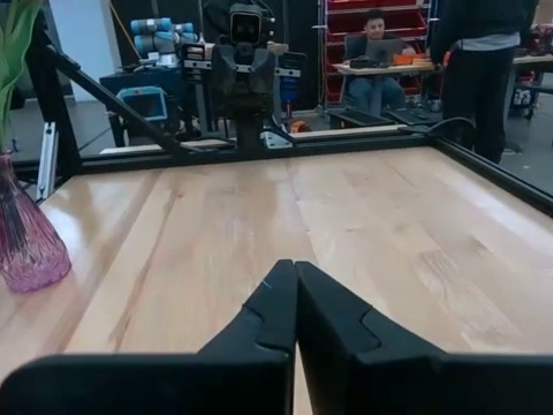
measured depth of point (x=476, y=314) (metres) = 0.32
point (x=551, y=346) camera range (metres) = 0.29
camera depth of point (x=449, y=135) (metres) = 0.74
